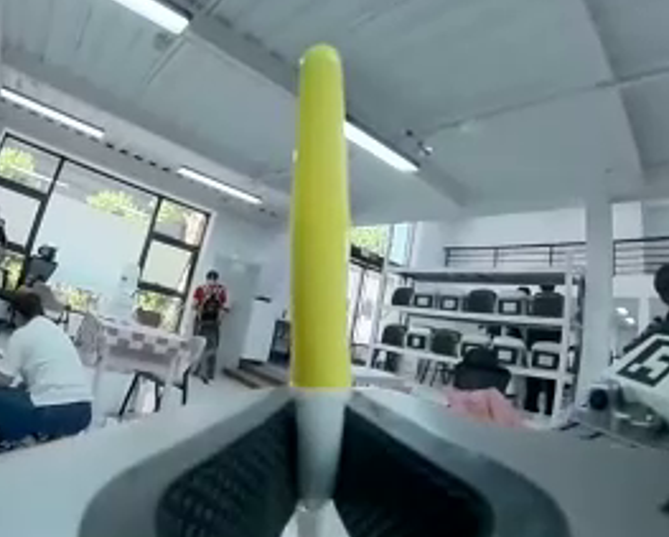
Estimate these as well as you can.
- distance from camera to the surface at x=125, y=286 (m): 4.49
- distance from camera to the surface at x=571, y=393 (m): 3.02
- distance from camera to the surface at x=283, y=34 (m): 2.22
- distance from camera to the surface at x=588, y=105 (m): 2.30
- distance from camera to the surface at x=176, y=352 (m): 2.58
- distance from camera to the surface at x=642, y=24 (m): 1.53
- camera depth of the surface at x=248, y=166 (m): 4.42
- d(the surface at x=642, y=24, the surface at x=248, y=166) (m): 4.02
